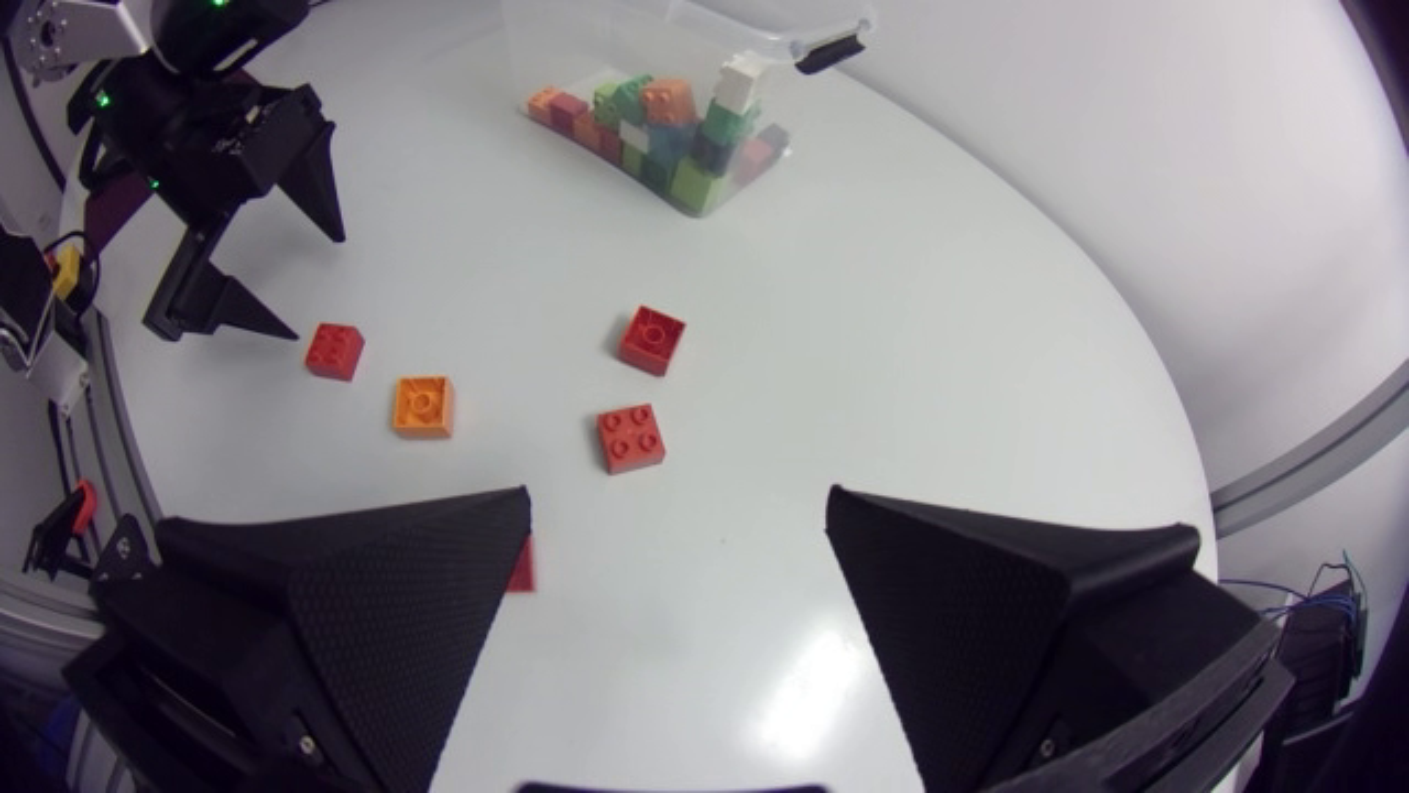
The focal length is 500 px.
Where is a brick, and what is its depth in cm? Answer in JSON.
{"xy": [632, 448], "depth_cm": 27.4}
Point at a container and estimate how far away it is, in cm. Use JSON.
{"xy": [657, 78], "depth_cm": 30.3}
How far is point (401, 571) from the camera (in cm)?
6.4
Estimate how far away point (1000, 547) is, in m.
0.057
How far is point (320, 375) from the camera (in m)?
0.271
